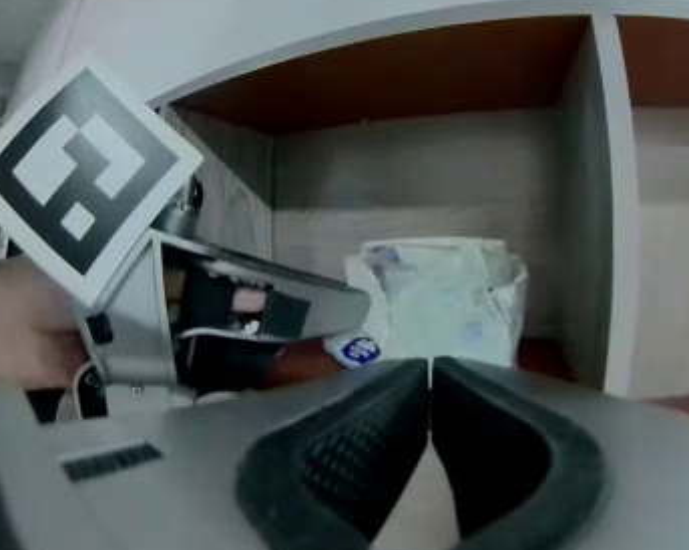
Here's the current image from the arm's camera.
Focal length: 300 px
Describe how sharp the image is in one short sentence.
The image is somewhat soft and blurry.
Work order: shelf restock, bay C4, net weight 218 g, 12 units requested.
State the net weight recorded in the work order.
218 g
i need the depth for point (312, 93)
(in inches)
8.0 inches
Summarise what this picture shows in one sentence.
A gripper with dark fingertips faces a shelf compartment holding a pale, crumpled plastic-looking package, with another gripper-like device and a hand at the left.
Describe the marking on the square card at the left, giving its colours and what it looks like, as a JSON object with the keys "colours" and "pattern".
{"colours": ["black", "white"], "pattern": "blocky fiducial marker"}
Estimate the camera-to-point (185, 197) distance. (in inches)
6.1 inches
